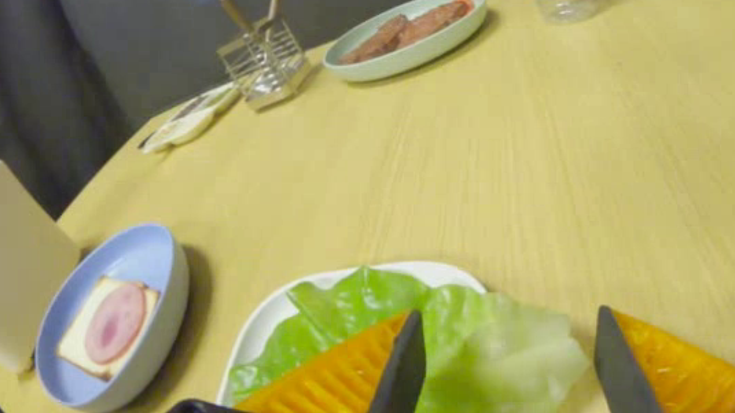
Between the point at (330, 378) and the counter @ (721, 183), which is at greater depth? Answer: the counter @ (721, 183)
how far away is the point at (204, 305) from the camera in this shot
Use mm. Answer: 303 mm
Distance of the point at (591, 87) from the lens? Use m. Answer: 0.280 m
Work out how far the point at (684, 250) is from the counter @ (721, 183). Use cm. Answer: 5.0 cm
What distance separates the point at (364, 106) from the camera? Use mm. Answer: 437 mm
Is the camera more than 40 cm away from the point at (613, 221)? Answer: nope
